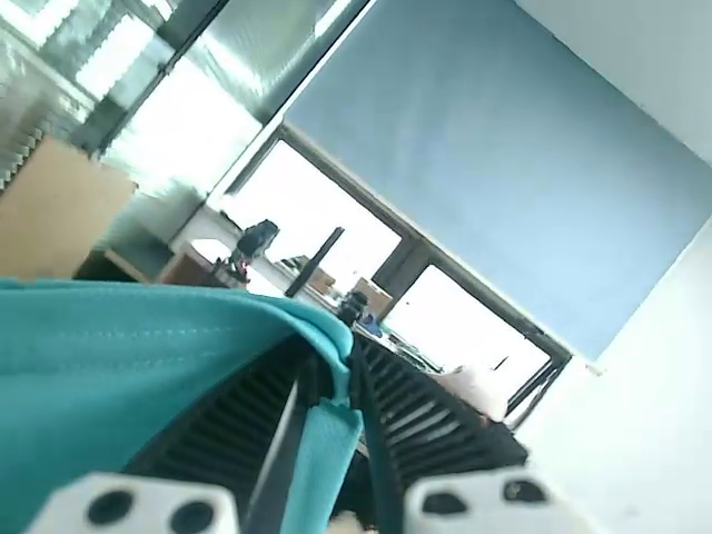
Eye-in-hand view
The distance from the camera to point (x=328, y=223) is two hundred eighty-two centimetres.
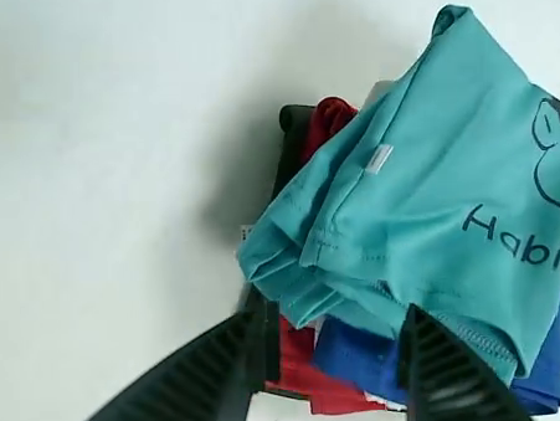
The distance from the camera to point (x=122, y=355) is twenty-nine centimetres.
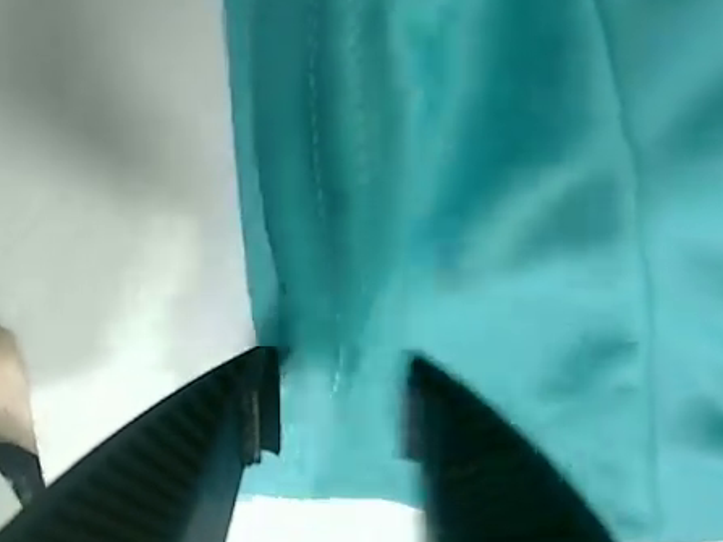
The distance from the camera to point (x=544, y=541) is nine centimetres.
